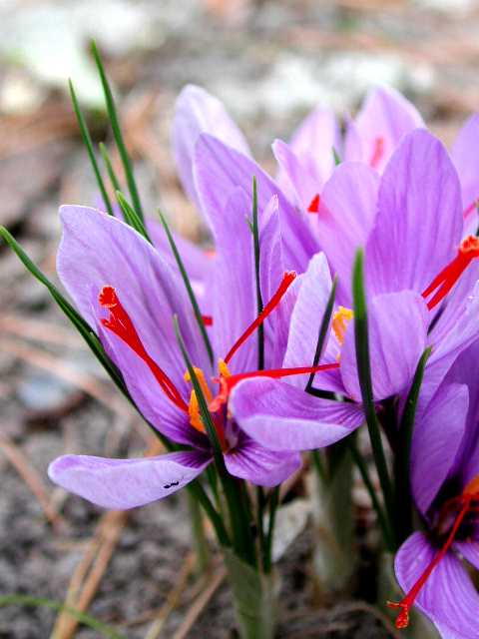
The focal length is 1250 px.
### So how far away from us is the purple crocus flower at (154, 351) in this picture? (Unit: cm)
20.4 centimetres

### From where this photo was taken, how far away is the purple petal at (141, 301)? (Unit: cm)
20.1 centimetres

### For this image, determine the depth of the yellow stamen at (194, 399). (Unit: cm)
19.9 centimetres

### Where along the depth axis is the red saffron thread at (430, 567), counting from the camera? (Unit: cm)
19.6 centimetres

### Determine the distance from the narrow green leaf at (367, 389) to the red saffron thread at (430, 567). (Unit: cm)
3.5 centimetres

